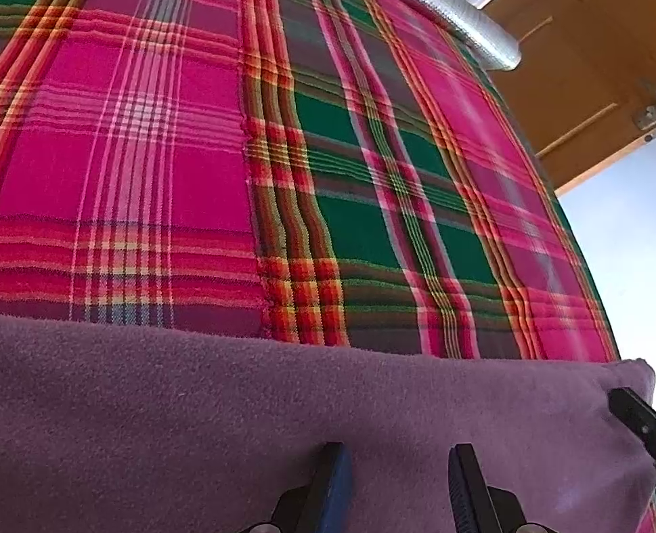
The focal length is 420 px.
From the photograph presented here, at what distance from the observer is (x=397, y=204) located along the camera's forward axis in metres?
0.208

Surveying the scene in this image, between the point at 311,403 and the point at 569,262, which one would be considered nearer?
the point at 311,403

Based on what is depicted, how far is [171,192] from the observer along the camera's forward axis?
0.139 m

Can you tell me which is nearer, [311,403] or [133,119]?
[311,403]

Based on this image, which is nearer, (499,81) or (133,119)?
(133,119)

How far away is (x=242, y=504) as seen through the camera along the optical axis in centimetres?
9.3

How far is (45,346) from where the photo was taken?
0.079 meters

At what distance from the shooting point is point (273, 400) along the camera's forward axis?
0.105m

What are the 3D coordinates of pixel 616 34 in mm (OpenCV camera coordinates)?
(823, -789, 925)

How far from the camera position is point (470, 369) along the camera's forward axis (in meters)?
0.151

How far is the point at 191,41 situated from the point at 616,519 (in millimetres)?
363

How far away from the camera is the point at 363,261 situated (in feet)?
0.563

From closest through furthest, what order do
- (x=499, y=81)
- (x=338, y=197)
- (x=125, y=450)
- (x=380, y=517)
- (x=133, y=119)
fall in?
(x=125, y=450) < (x=380, y=517) < (x=133, y=119) < (x=338, y=197) < (x=499, y=81)

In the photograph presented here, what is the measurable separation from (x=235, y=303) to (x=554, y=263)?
0.263 meters

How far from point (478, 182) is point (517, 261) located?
0.216ft

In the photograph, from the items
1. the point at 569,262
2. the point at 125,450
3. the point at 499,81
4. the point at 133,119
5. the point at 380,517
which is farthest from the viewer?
the point at 499,81

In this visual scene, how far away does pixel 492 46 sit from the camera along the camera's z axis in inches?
20.36

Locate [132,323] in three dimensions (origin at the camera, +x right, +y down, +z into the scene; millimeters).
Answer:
(-57, 14, 110)

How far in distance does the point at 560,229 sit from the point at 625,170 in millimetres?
1068

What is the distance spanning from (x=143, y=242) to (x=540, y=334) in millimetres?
218

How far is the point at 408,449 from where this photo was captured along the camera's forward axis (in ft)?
0.405

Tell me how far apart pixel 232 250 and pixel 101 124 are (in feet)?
0.247

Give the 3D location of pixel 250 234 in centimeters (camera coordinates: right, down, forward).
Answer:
(-2.8, -1.2, 14.9)
